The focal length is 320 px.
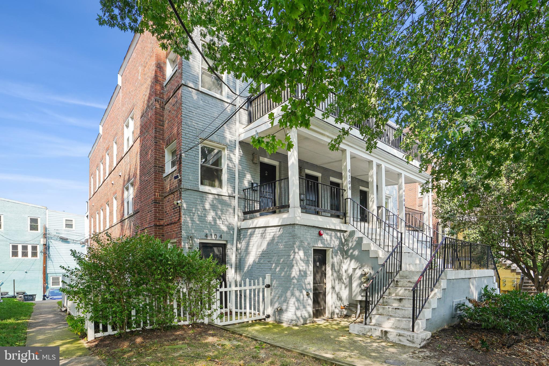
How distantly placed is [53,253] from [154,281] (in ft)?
86.0

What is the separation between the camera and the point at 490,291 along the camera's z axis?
10.2 m

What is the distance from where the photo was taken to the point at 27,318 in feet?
32.2

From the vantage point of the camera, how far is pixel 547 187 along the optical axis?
5219 millimetres

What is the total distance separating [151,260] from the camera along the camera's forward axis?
7.06m

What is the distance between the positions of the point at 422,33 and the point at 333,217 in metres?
6.24

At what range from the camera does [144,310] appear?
22.5ft

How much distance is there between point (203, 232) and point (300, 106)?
237 inches

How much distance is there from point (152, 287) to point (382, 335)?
5.12 m

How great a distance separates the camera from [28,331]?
25.3 feet

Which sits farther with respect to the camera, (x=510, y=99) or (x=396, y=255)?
(x=396, y=255)

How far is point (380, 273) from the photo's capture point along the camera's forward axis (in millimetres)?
8914

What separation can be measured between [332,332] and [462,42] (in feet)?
22.7

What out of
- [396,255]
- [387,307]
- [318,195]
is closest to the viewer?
[387,307]

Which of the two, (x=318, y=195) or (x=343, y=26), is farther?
(x=318, y=195)

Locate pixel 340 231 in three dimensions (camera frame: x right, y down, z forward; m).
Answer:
(2.11, 1.55, 10.39)

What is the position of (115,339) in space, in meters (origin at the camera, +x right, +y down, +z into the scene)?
(-3.17, 3.12, 6.45)

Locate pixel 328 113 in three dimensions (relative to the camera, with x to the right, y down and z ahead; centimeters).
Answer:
(136, -175, 817)

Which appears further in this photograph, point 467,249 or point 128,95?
point 128,95

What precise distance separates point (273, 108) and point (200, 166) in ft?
9.62

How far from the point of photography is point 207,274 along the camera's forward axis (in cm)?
777

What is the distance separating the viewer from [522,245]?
47.6 feet

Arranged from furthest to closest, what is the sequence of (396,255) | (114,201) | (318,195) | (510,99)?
1. (114,201)
2. (318,195)
3. (396,255)
4. (510,99)
